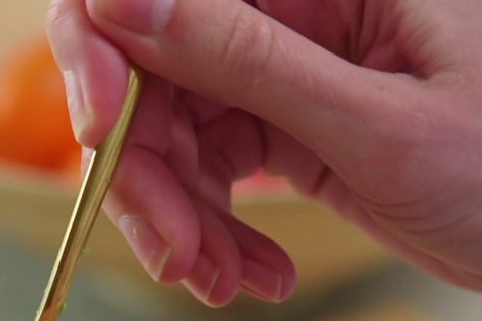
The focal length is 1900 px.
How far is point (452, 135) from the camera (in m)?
0.460
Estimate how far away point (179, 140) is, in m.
0.506
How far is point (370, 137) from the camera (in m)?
0.456
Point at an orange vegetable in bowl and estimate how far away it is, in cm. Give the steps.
Position in the image: (25, 112)
Edge pixels: (19, 49), (31, 166)
Size in the image = √((31 - 19)² + (166 - 49)²) = 118 px
Real size ≈ 4.5 cm
Distance = focal length × real size / size in the image = 1900 × 4.5 / 118 = 72.5 cm
